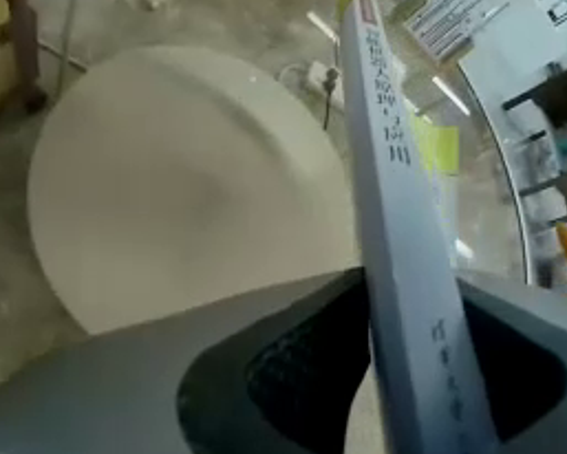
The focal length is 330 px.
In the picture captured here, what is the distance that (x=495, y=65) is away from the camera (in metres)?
2.11

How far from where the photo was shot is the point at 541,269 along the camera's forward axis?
1.43 metres

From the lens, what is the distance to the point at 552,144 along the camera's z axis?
1577mm

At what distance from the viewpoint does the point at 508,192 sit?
0.39m

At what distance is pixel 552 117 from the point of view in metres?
1.71

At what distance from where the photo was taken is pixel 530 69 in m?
2.45

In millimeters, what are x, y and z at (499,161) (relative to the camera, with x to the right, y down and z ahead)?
(300, -76, 400)

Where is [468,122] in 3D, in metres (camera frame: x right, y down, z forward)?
(0.257, -0.137, 0.402)

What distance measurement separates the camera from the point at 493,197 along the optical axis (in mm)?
386

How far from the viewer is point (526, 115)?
84.63 inches

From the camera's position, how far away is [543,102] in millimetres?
1643
